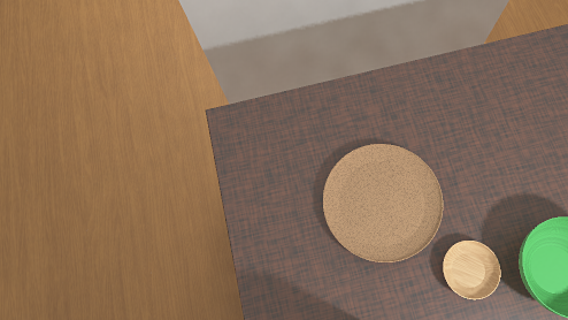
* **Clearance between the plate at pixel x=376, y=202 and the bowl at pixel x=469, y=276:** 3.1 cm
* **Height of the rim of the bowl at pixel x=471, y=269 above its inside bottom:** 2.0 cm
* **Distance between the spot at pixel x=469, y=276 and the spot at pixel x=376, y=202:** 19.8 cm
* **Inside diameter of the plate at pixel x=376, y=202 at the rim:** 20.7 cm
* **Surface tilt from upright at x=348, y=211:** 90°
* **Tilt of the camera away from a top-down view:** 18°
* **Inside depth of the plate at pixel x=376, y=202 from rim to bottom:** 1.4 cm
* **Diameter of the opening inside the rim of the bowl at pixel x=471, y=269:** 9.2 cm
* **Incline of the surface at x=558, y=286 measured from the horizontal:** 0°
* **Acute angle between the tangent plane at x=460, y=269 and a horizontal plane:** 0°
